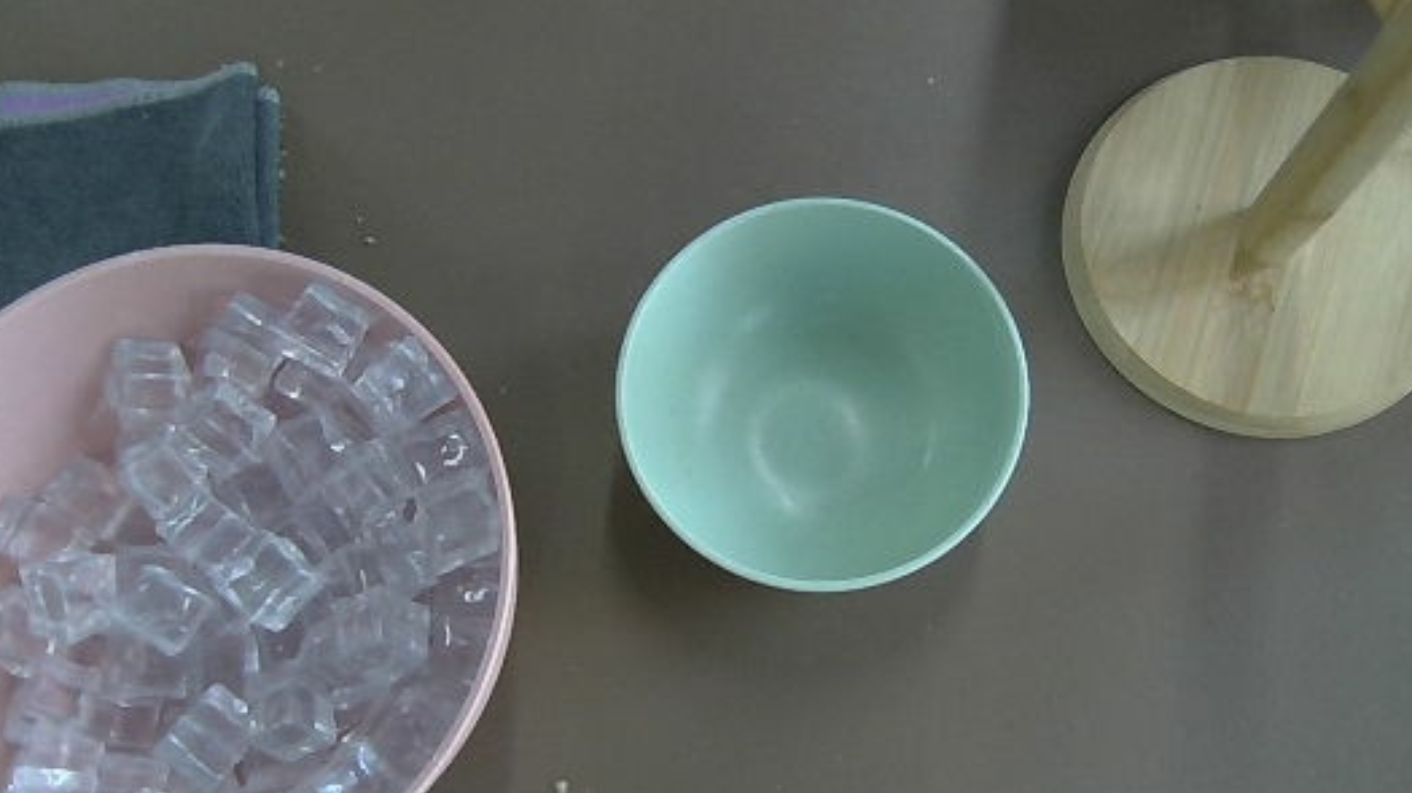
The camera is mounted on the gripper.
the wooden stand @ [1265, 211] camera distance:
17 in.
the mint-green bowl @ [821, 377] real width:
5 in.
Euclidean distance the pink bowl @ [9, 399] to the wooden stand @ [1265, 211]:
16 in.
